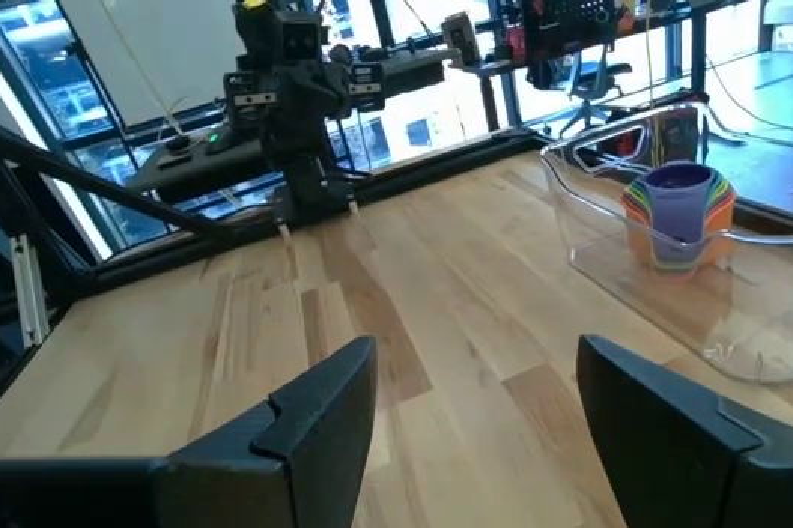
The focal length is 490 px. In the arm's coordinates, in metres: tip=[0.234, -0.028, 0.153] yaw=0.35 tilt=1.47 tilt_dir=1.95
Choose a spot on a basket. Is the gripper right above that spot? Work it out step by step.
Basket: pixel (777, 301)
Going straight down, the gripper lands: below the picture
Offset right in the picture ≈ 0.208 m
Offset up in the picture ≈ 0.220 m
Picture right, in the arm's axes = (cos(yaw), sin(yaw)) = (cos(0.35), sin(0.35)) = (0.939, 0.343)
Picture up, in the arm's axes = (-sin(yaw), cos(yaw)) = (-0.343, 0.939)
Move = offset right * picture right + offset up * picture up = 0.208 * (0.939, 0.343) + 0.220 * (-0.343, 0.939) = (0.120, 0.278) m
Target = tip + move = (0.234, -0.028) + (0.120, 0.278) = (0.354, 0.250) m
Length of the move = sqrt(0.120^2 + 0.278^2) = 0.303 m
Lined up (within 0.02 m)? 0.303 >= 0.02, so no
